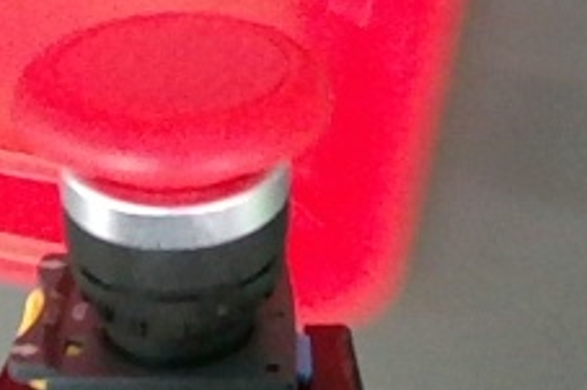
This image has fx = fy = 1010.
To fit around the red-capped button at (148, 102), the fingers should spread 0.04 metres.
The distance between the camera and the red-capped button at (148, 102) comes out to 0.13 metres.
